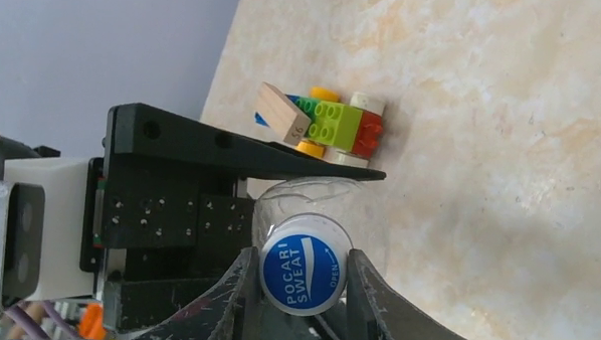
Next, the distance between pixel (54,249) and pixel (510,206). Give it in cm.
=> Approximately 23.0 cm
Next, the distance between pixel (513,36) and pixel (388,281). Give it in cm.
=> Approximately 18.1 cm
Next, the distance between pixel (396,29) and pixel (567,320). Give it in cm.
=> Approximately 24.9 cm
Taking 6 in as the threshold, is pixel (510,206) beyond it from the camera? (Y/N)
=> Y
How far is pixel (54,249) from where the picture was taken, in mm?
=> Approximately 177 mm
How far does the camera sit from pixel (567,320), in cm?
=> Approximately 20.5 cm
